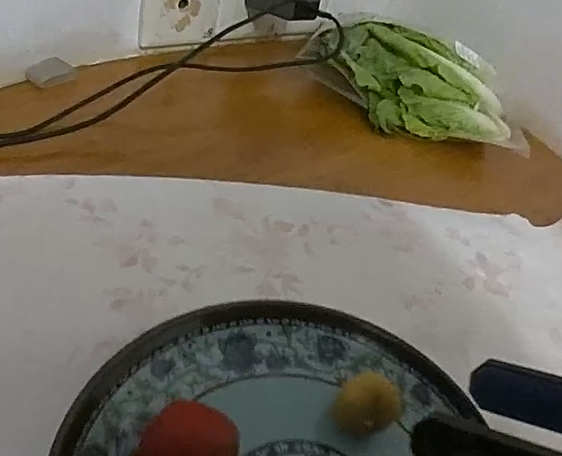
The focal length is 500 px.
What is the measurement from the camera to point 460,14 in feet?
2.043

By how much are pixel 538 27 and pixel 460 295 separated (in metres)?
0.482

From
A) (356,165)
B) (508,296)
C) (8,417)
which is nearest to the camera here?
(8,417)

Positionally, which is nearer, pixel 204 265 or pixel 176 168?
pixel 204 265

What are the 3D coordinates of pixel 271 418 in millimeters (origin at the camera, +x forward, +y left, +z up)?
(176, 3, -71)

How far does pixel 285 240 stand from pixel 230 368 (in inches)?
3.99

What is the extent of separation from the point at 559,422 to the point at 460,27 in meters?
0.623

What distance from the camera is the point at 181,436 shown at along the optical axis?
5.26 inches

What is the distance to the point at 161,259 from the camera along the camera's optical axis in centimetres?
23.4

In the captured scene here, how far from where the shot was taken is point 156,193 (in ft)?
0.908

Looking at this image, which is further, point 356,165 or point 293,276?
point 356,165

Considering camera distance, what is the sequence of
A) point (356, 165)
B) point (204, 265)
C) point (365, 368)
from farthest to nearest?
point (356, 165), point (204, 265), point (365, 368)

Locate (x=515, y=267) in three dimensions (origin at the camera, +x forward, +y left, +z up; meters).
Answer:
(0.320, -0.164, -0.020)

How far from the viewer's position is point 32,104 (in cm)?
33.2

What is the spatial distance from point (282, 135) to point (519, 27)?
17.02 inches

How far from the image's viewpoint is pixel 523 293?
0.301 meters

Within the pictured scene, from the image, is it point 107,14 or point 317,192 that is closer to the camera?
point 317,192

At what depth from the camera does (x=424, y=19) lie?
66.0 cm

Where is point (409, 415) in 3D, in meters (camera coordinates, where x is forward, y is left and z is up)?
(0.193, -0.056, -0.075)

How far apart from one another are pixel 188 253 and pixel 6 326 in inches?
3.75

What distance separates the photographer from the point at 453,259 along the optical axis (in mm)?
304

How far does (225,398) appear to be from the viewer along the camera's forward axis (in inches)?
6.94

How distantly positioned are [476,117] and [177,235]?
1.089 feet
